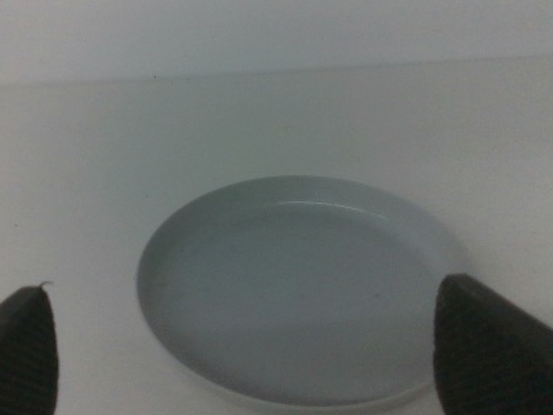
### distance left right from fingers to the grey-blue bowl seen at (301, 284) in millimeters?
41 mm right

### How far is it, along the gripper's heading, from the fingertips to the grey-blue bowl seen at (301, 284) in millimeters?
approximately 212 mm

